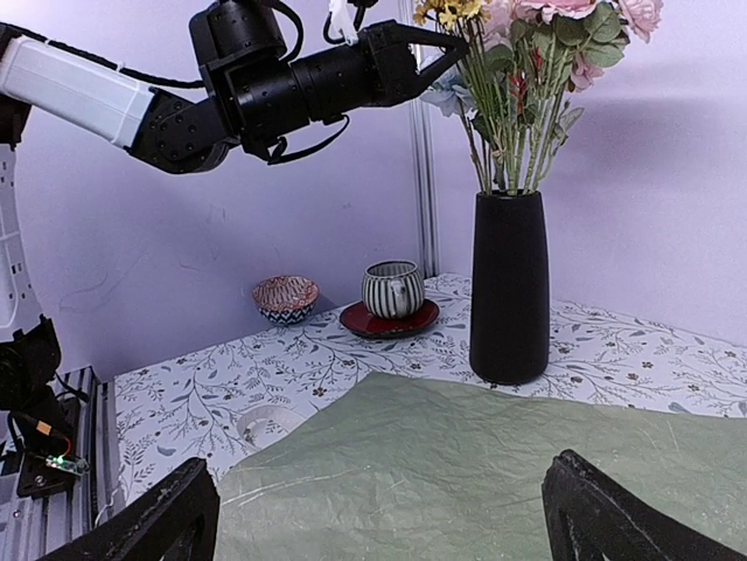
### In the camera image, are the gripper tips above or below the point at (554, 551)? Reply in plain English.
The gripper tips appear above the point at (554, 551) in the camera image.

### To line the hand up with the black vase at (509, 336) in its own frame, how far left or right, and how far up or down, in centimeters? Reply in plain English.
To center the black vase at (509, 336) on the tool axis, the gripper moves 14.5 centimetres to the right and 14.4 centimetres down.

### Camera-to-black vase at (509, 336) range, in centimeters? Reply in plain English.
The z-distance from the camera to the black vase at (509, 336) is 41.1 centimetres.

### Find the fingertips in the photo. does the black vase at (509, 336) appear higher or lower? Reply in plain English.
In the photo, the black vase at (509, 336) appears higher than the fingertips.

